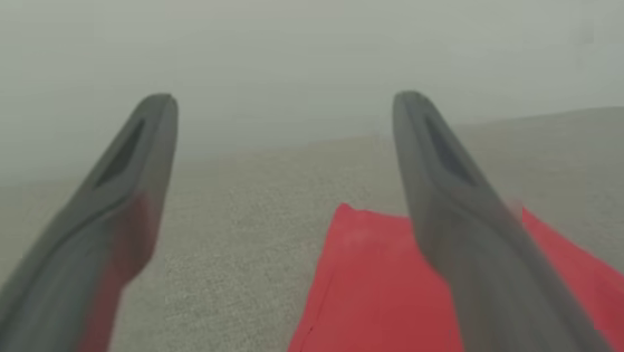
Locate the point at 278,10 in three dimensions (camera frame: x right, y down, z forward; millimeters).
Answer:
(-38, -182, 582)

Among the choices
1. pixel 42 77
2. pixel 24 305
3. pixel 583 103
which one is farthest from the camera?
pixel 583 103

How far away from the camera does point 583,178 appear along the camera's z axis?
45.3cm

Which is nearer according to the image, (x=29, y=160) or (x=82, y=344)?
(x=82, y=344)

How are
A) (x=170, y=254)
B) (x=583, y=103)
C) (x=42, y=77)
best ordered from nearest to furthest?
1. (x=170, y=254)
2. (x=42, y=77)
3. (x=583, y=103)

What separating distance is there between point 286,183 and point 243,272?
4.13 inches

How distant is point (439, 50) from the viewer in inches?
27.43

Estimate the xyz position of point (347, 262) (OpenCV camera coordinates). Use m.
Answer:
(0.020, 0.047, 0.324)

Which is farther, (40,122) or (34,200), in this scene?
(40,122)

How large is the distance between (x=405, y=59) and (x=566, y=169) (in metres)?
0.28

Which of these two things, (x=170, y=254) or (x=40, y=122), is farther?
(x=40, y=122)

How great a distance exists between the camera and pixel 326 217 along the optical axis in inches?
14.73

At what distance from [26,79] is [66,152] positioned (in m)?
0.09

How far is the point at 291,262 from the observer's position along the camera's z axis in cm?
33.3

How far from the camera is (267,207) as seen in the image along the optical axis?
382mm

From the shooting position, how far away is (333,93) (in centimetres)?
66.8

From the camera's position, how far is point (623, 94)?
35.07 inches

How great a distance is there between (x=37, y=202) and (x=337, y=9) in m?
0.38

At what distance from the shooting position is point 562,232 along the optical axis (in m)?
0.38

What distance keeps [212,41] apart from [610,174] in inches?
15.73

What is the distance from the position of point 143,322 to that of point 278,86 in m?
0.39

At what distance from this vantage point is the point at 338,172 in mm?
434

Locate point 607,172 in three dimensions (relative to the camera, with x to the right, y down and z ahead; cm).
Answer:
(24.9, -0.3, 46.6)
